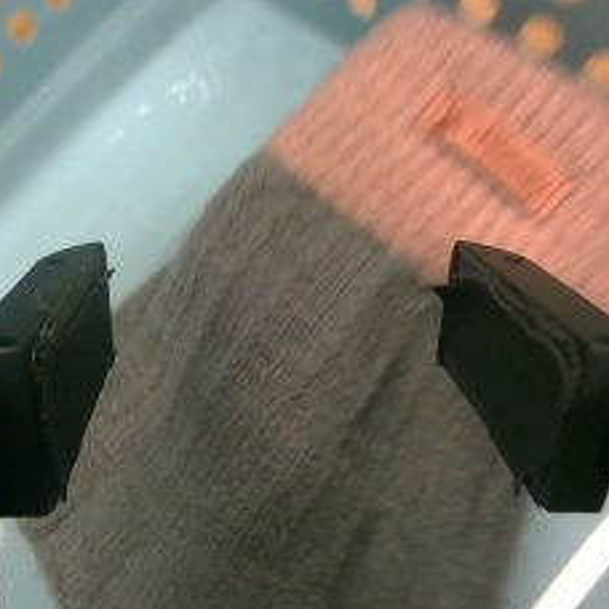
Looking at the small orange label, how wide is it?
1.1 cm
